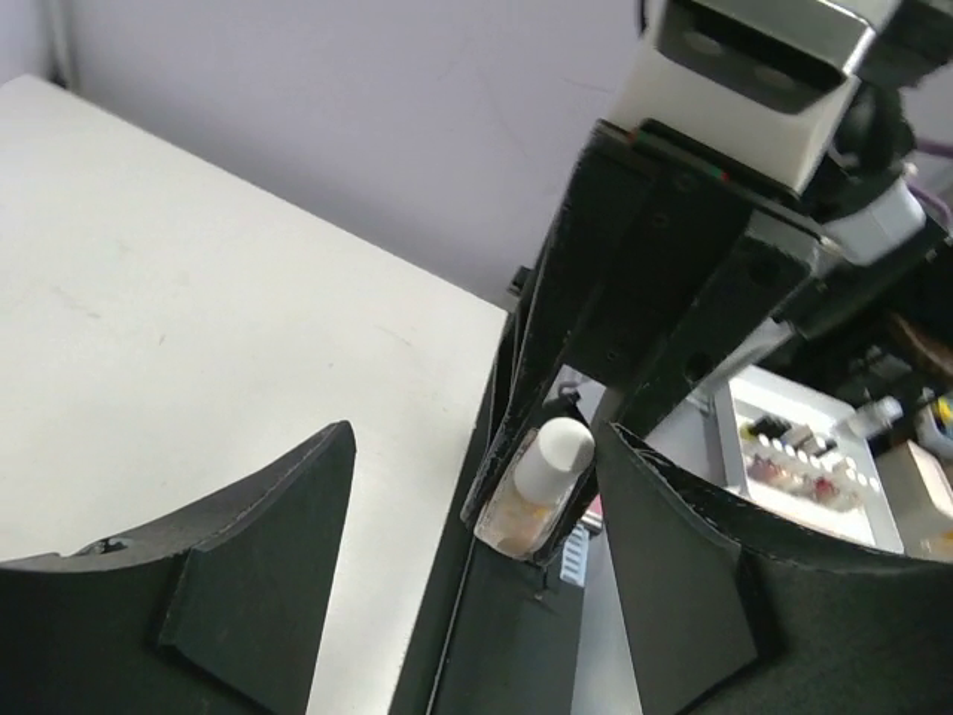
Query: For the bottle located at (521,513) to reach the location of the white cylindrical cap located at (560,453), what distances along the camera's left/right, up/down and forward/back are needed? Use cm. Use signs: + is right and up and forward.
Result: +1.0, +2.1, -1.6
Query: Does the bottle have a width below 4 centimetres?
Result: Yes.
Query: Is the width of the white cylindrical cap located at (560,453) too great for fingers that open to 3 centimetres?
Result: No.
